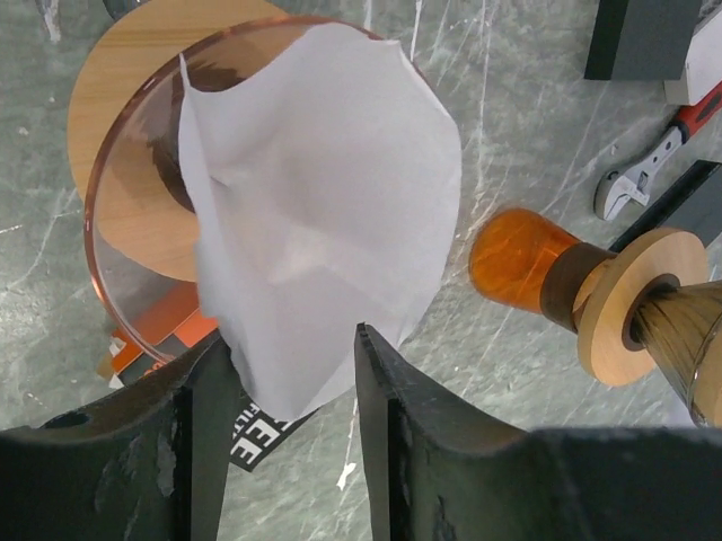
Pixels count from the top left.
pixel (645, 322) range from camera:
34 cm
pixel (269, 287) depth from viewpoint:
15 cm
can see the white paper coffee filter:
yes
